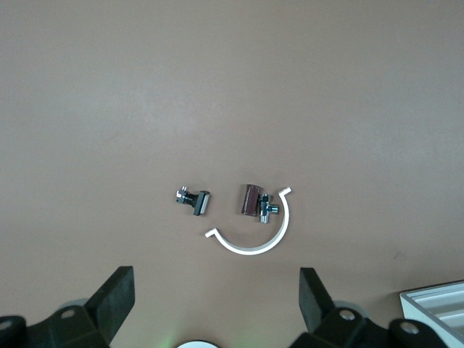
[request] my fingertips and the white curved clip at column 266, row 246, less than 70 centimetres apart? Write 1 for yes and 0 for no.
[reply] 1
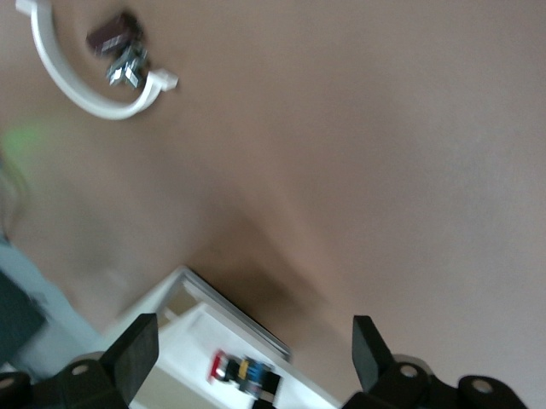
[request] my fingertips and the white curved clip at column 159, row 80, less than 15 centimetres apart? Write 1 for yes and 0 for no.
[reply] 0
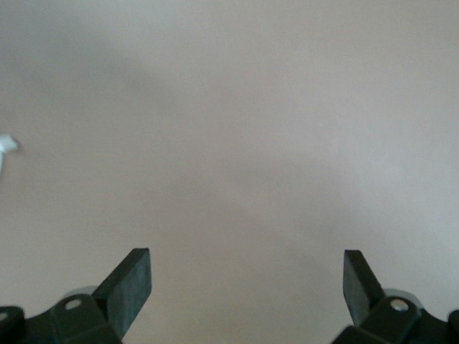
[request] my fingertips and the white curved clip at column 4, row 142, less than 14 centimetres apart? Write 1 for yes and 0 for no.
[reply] 0
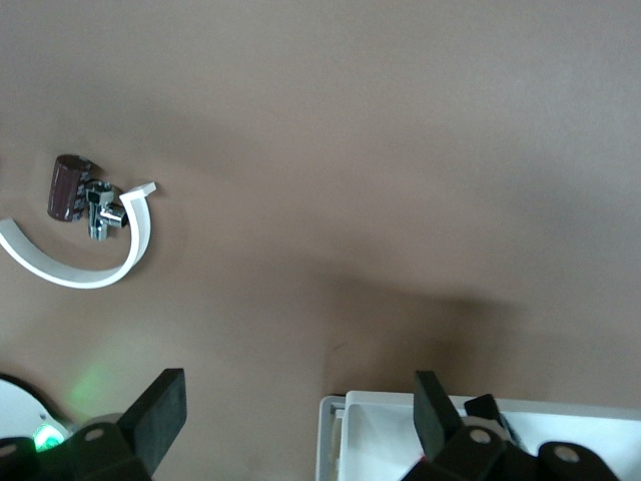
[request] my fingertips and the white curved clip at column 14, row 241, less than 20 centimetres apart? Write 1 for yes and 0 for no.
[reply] 0
